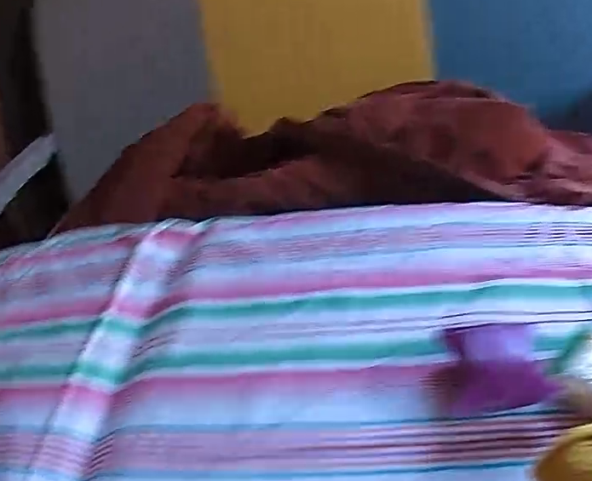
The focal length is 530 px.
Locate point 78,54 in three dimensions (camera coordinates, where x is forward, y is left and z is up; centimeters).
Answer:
(96.2, 43.5, 40.4)

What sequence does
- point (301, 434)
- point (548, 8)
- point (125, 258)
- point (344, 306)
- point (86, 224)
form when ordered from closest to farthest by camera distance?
1. point (301, 434)
2. point (344, 306)
3. point (125, 258)
4. point (86, 224)
5. point (548, 8)

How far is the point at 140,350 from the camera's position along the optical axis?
13.96 inches

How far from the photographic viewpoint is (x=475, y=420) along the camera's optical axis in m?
0.249

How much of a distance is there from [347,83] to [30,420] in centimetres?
74.9

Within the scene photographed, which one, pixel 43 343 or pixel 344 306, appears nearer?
pixel 344 306

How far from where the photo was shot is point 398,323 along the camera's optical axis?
31.9cm

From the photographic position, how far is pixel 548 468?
198 millimetres

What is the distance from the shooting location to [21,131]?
3.626 feet

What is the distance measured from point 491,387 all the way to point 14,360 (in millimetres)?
355

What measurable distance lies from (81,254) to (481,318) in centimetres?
37.5

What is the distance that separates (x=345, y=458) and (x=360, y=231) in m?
0.205

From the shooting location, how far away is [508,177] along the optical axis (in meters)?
0.498

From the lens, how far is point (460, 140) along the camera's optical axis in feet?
1.667

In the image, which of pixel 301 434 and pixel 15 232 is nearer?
pixel 301 434

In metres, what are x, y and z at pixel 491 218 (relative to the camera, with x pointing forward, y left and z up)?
(0.401, -0.153, 0.023)

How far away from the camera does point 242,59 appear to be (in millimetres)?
911

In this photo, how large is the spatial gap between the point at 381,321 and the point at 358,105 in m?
0.318

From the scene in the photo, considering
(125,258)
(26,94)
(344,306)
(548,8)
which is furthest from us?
(26,94)

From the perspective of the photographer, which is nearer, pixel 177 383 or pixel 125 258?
pixel 177 383

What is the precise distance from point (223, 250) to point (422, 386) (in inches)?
8.30

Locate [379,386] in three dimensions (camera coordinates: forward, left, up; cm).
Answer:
(28.1, -4.7, -8.1)

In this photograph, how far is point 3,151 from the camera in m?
1.395
